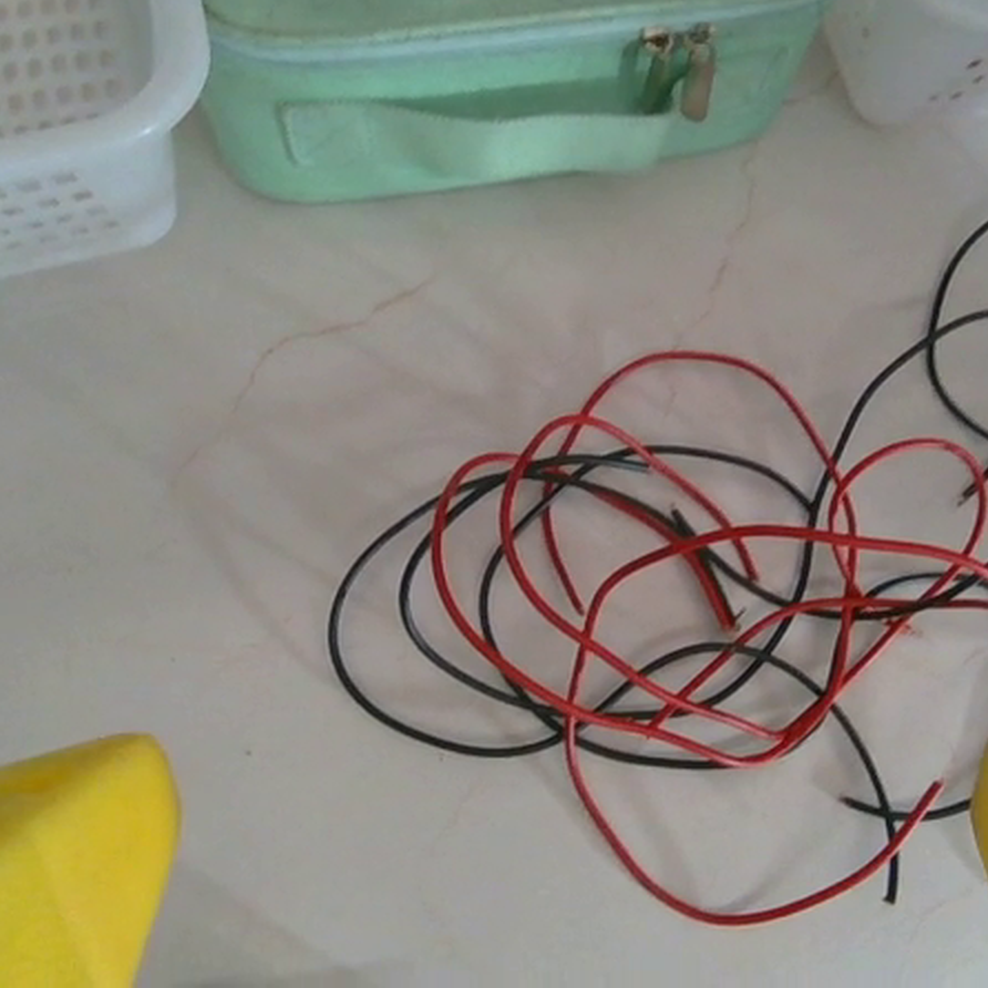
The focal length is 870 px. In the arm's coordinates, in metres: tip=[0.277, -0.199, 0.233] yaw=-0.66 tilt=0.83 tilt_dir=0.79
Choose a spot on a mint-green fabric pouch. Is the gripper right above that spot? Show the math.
Mint-green fabric pouch: at (397, 58)
Going straight down, the gripper lands at: (492, 794)
Gap right in the picture ≈ -0.039 m
Gap up in the picture ≈ 0.225 m
Picture right, in the arm's axes = (cos(yaw), sin(yaw)) = (cos(-0.66), sin(-0.66)) = (0.790, -0.613)
Picture up, in the arm's axes = (-sin(yaw), cos(yaw)) = (0.613, 0.790)
Move = gap right * picture right + gap up * picture up = -0.039 * (0.790, -0.613) + 0.225 * (0.613, 0.790) = (0.107, 0.202) m
Target = tip + move = (0.277, -0.199) + (0.107, 0.202) = (0.384, 0.003) m
Length of the move = sqrt(0.107^2 + 0.202^2) = 0.229 m
Lined up (within 0.02 m)? 0.229 >= 0.02, so no
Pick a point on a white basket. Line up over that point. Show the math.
White basket: at (29, 58)
Going straight down, the gripper lands at: (492, 794)
Gap right in the picture ≈ -0.199 m
Gap up in the picture ≈ 0.285 m
Picture right, in the arm's axes = (cos(yaw), sin(yaw)) = (cos(-0.66), sin(-0.66)) = (0.790, -0.613)
Picture up, in the arm's axes = (-sin(yaw), cos(yaw)) = (0.613, 0.790)
Move = gap right * picture right + gap up * picture up = -0.199 * (0.790, -0.613) + 0.285 * (0.613, 0.790) = (0.017, 0.347) m
Target = tip + move = (0.277, -0.199) + (0.017, 0.347) = (0.294, 0.148) m
Length of the move = sqrt(0.017^2 + 0.347^2) = 0.347 m
Lined up already (within 0.02 m)? 0.347 >= 0.02, so no
